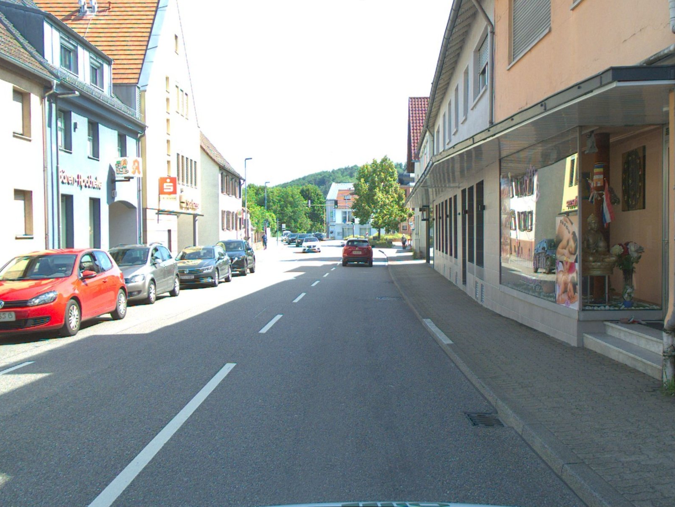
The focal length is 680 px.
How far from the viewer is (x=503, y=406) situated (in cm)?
641

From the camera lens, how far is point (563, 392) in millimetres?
6632

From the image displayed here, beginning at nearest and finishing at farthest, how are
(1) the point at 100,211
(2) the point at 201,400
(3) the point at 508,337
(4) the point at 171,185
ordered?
(2) the point at 201,400, (3) the point at 508,337, (1) the point at 100,211, (4) the point at 171,185

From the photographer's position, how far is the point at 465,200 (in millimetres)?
19948

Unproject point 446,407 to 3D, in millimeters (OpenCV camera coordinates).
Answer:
(1057, 1420, 6596)

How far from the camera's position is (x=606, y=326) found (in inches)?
354

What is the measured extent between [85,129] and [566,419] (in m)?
21.4

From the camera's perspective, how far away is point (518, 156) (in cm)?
1289

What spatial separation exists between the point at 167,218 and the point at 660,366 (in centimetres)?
3003

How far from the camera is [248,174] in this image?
199 ft

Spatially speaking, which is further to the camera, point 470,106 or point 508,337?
point 470,106

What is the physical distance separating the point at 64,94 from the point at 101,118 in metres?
3.97

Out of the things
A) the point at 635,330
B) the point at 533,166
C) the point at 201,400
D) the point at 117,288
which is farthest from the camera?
the point at 117,288

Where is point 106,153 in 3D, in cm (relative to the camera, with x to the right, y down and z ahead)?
(-865, -356, 2584)

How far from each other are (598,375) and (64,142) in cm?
1922

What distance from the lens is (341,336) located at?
37.5 feet

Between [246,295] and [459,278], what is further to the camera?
[459,278]

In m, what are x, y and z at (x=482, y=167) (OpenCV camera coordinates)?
(3.18, -1.79, 14.80)

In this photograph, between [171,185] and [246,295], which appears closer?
[246,295]

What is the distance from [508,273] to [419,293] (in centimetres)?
640

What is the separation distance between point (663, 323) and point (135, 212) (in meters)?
26.3

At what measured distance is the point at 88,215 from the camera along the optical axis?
78.4ft

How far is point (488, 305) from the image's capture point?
48.4 feet
